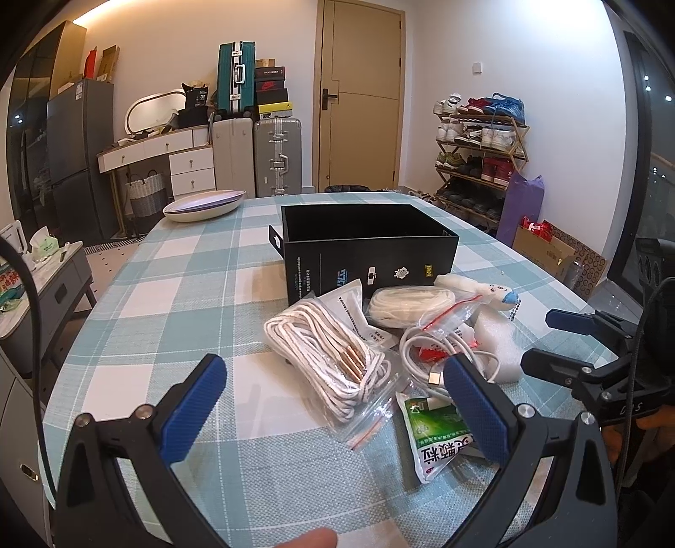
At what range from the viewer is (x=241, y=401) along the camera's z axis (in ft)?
0.527

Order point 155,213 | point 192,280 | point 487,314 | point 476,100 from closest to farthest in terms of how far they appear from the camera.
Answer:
point 487,314 < point 192,280 < point 476,100 < point 155,213

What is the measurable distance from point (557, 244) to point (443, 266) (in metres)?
1.229

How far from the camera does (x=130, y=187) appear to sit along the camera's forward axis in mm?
1409

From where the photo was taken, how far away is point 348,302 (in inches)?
9.13

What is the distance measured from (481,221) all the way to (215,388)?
1765mm

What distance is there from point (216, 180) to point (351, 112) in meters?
1.412

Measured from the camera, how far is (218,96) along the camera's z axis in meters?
1.361

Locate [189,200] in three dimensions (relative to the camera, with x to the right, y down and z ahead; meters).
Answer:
(-0.370, -0.201, 0.557)

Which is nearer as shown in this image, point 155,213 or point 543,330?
point 543,330

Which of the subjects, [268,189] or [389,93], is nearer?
[268,189]

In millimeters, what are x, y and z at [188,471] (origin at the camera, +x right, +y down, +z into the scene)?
(-91, 118, 107)

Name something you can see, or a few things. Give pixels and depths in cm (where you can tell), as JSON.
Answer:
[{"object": "green packet", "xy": [439, 434], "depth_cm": 13.0}, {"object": "table", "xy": [169, 295], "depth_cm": 26.1}, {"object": "black box", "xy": [367, 249], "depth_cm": 23.0}, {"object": "white dish", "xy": [203, 205]}]

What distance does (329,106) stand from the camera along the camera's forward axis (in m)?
2.012

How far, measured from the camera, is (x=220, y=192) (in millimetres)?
593

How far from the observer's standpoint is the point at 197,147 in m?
1.492

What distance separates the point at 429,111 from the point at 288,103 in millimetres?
1293

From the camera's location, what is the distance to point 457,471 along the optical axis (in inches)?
4.57
